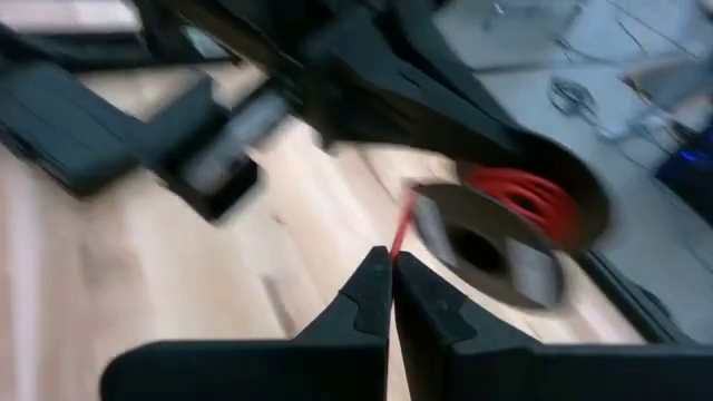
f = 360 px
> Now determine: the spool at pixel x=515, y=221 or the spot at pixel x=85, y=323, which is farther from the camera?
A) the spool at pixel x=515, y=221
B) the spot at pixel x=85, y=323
B
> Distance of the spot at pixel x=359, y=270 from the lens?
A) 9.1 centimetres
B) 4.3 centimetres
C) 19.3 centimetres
A
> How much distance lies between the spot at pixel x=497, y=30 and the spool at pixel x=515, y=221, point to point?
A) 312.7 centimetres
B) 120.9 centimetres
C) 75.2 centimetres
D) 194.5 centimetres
A
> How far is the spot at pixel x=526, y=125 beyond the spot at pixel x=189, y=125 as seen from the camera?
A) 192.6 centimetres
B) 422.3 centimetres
A
